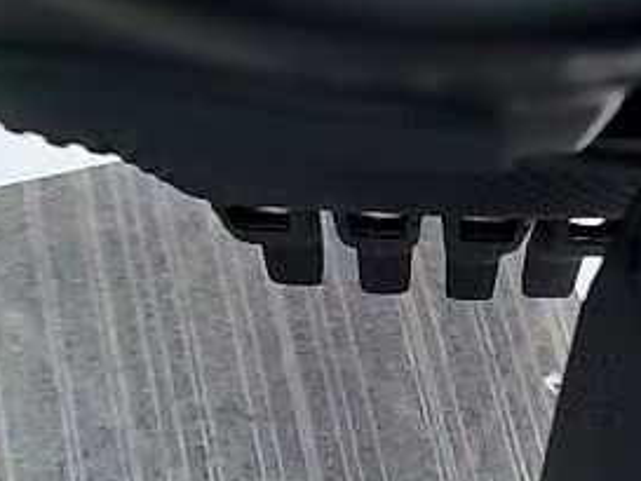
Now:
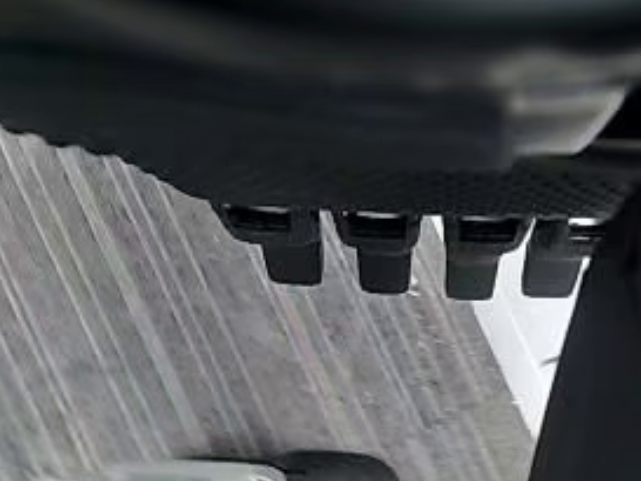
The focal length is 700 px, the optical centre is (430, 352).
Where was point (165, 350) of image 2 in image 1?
[306, 405]
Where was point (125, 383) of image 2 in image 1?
[264, 430]
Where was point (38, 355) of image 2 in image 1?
[194, 390]
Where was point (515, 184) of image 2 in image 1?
on the gripper
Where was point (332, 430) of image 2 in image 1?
out of view
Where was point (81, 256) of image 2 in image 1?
[250, 305]
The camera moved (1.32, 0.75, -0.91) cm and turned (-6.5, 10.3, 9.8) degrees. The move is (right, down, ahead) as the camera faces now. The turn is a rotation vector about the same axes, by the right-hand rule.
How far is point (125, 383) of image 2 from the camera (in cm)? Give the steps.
Same point in image 1: (264, 430)
Lens distortion: small
With the camera's turn undone = (264, 430) rotated by (6.5, -10.3, -9.8) degrees = (136, 392)
Shift in x = 136 - 125 = 11 px
Pixels from centre = 136 - 430 = -294 px
Depth = (focal length * move right - pixels from centre * move ahead) / shift = (700 * 1.32 - (-294) * (-0.91)) / 11 = (924 - 267.54) / 11 = 656.46 / 11 = 59.7 cm
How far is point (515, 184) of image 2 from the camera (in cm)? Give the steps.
Same point in image 1: it moves with the camera, so can't triangulate
Depth ≈ 8.2 cm
